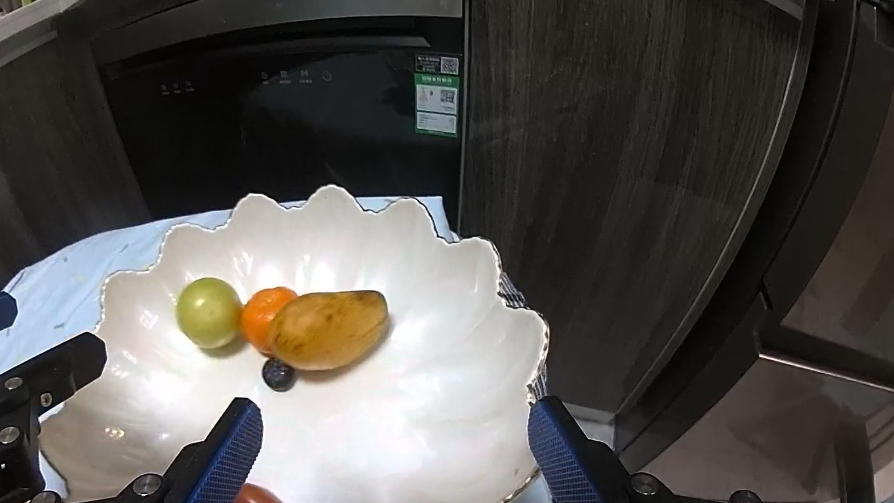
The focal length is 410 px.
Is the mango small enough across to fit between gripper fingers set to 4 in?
Yes

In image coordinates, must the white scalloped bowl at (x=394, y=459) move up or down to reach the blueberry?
Up

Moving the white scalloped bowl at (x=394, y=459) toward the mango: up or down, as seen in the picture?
Up

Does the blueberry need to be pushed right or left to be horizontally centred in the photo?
Right

